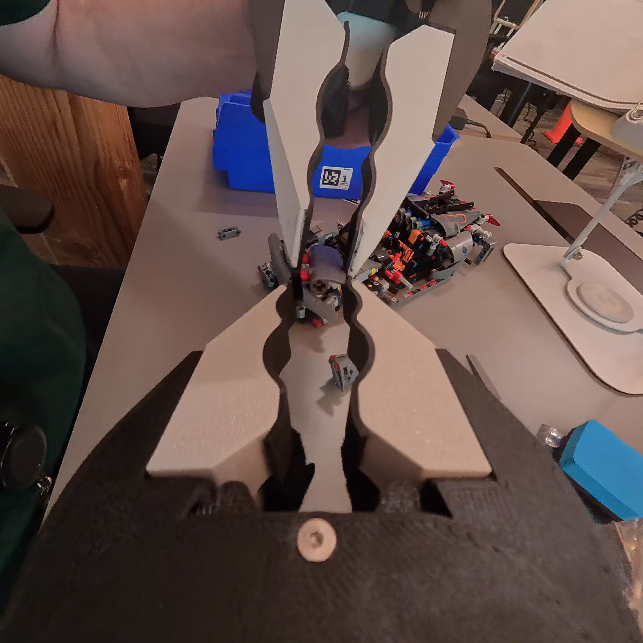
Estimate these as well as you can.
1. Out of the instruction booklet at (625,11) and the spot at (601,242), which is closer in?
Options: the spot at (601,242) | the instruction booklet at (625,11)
the instruction booklet at (625,11)
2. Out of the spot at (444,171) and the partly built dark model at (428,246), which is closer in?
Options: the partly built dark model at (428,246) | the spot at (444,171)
the partly built dark model at (428,246)
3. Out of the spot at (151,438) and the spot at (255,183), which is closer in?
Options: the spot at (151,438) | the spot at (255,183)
the spot at (151,438)
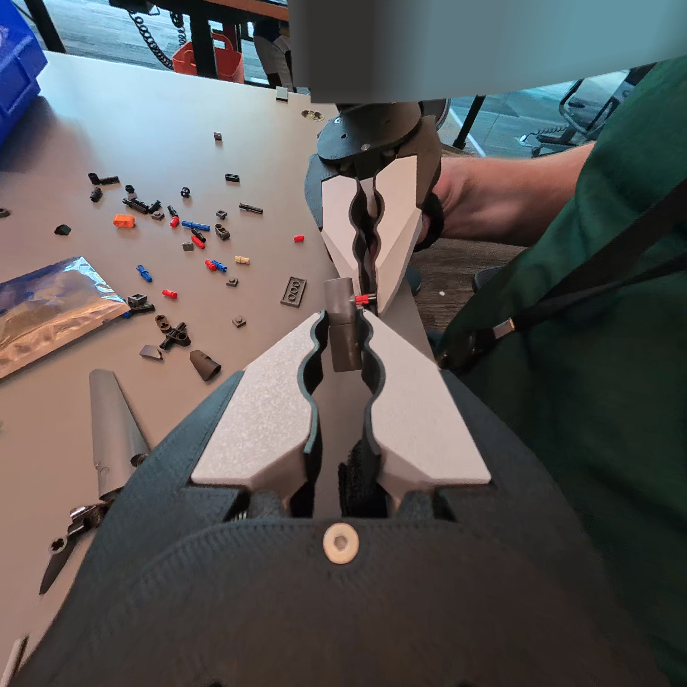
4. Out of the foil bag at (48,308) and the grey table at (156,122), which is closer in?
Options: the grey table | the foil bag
the foil bag
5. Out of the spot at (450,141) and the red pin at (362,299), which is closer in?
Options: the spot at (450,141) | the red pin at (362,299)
the red pin at (362,299)
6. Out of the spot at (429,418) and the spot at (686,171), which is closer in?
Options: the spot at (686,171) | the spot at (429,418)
the spot at (429,418)
